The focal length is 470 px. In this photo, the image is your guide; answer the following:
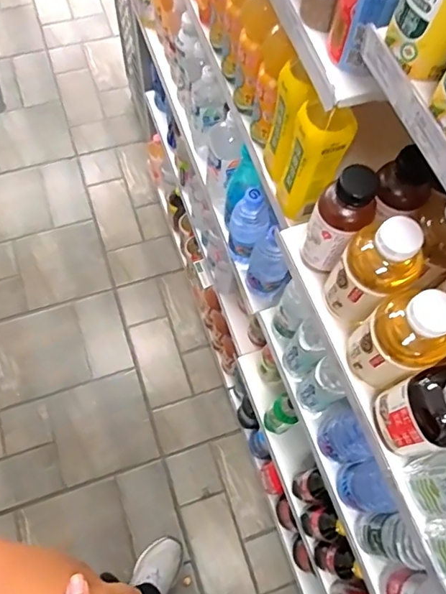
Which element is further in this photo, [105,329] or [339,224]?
[105,329]

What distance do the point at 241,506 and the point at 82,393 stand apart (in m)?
0.61

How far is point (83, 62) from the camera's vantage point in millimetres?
2064

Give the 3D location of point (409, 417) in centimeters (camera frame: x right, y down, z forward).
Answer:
(17.2, 11.1, 43.3)

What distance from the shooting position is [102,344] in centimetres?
159.5

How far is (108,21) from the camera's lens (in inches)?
86.28

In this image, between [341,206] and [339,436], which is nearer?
[341,206]

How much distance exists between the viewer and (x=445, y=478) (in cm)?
41.6

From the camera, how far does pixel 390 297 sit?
45.3 centimetres

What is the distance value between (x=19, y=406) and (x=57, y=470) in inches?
9.53

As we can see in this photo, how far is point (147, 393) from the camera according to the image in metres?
1.54

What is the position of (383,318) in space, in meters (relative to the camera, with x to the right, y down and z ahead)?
(0.153, 0.021, 0.451)

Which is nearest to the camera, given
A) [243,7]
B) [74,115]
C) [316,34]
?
[316,34]

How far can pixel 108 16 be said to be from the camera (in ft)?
7.20

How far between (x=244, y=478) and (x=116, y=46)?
187.0cm

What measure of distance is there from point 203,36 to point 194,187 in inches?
15.77

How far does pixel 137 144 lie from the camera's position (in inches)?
73.12

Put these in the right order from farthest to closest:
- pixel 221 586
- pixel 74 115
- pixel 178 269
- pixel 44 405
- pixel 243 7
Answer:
pixel 74 115
pixel 178 269
pixel 44 405
pixel 221 586
pixel 243 7

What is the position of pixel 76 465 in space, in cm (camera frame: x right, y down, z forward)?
(-44.9, 51.7, 144.5)

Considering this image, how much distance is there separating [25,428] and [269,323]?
3.310 ft

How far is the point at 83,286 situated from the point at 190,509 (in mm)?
825

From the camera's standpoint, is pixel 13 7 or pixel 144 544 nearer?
pixel 144 544

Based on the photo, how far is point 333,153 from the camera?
1.803 ft
